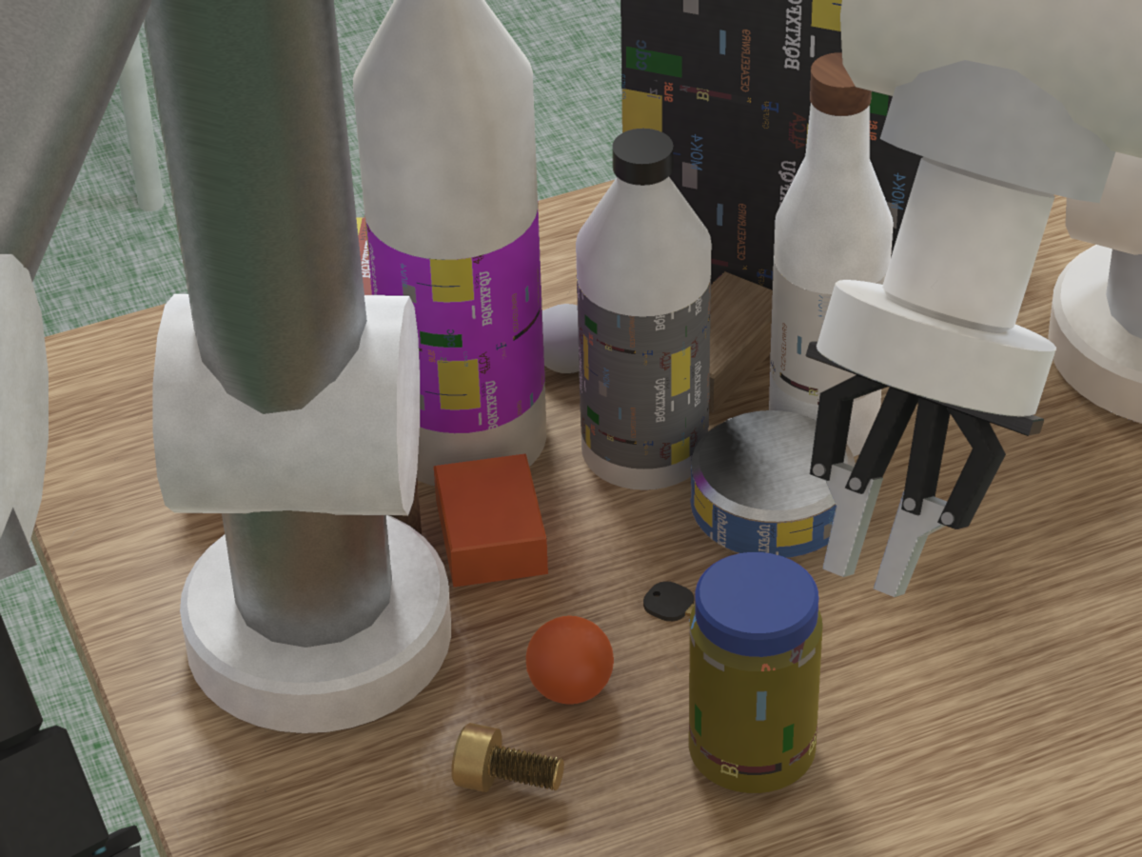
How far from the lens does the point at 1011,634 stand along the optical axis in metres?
1.353

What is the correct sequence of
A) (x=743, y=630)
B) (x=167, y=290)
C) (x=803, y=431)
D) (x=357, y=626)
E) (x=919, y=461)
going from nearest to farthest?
(x=919, y=461) < (x=743, y=630) < (x=357, y=626) < (x=803, y=431) < (x=167, y=290)

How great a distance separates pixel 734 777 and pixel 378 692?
0.177m

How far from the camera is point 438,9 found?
4.182 ft

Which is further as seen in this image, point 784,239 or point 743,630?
point 784,239

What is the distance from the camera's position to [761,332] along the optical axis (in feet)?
4.912

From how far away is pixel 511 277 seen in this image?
1.362m

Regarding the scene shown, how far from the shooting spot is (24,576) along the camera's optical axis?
8.259ft

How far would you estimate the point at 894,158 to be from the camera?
4.736 feet

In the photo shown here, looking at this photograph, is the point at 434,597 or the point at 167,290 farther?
the point at 167,290

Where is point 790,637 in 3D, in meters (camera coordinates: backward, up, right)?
(-1.211, -0.093, 0.098)

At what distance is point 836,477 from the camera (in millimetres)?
990

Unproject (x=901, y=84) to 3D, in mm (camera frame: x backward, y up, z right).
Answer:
(-950, 121, 116)

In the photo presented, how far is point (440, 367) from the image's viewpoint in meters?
1.387

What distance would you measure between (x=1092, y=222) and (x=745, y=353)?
0.662ft

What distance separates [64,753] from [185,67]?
31.8 centimetres

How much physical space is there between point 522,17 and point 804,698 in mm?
2061
